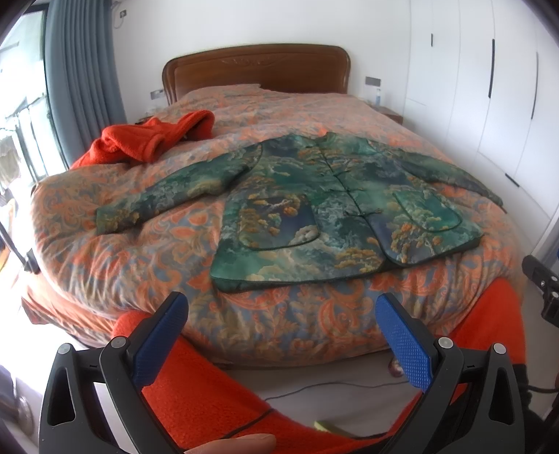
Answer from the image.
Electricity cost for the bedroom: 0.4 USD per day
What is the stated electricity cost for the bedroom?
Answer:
The stated electricity cost for the bedroom is 0.4 USD per day.
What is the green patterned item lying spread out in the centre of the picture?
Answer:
A long-sleeved jacket
Could you estimate how far pixel column 389, row 92 is from the camera? Round it.
Answer:
Roughly 75 inches.
Are the camera and the green patterned jacket at column 341, row 204 less than 40 inches apart? True or false?
Answer:
True.
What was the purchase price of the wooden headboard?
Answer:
The purchase price of the headboard cannot be determined from the photo.
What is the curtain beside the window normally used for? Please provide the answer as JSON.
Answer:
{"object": "curtain", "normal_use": "covering a window to block light and provide privacy"}
